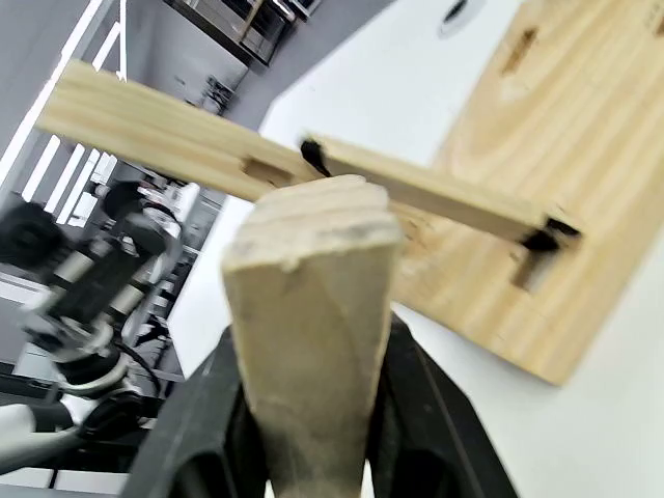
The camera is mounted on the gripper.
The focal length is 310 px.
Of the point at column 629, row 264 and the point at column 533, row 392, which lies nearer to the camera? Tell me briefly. Should be the point at column 629, row 264.
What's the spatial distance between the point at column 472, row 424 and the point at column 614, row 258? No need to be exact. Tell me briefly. Looks like 5 inches.
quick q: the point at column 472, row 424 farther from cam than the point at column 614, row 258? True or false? False.
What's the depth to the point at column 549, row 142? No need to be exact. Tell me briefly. Roughly 7 inches from the viewpoint.
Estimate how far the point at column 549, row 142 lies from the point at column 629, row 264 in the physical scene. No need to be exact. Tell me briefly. About 3 inches.
